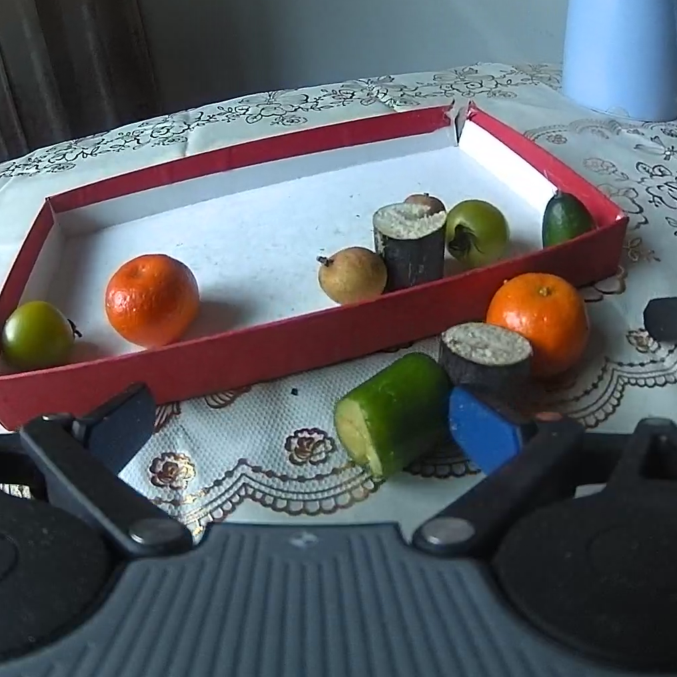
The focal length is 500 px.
Query: Which way should the larger green fruit at column 478, row 235 slide to get closer to the centre of the photo, left or right?
Result: left
Query: If the brown fruit at column 352, row 275 were mistakenly moved to exactly where the larger green fruit at column 478, row 235 is, would it shift to the left or right?
Result: right
Query: If a horizontal line sweeps up the photo from its bottom edge, which would it touch first, the brown fruit at column 352, row 275 or the cut cucumber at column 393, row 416?
Result: the cut cucumber
Query: If the camera were focused on the cut cucumber, would switching to the brown fruit at column 352, row 275 mean focusing farther away?
Result: yes
Query: If the photo is cropped starting at the upper edge, would the cut cucumber be removed before the brown fruit at column 352, row 275?
Result: no
